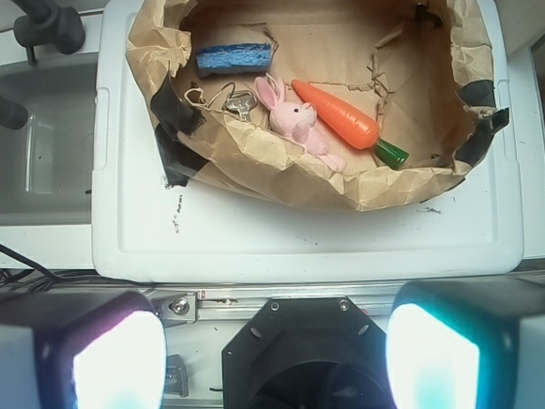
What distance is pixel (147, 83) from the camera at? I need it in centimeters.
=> 19.9cm
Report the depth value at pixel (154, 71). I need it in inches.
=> 7.7in
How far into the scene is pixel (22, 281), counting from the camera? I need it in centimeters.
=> 33.4cm
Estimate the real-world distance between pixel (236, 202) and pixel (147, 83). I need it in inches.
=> 5.7in
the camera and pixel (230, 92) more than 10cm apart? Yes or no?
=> Yes
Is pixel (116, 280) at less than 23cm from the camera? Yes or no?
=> No
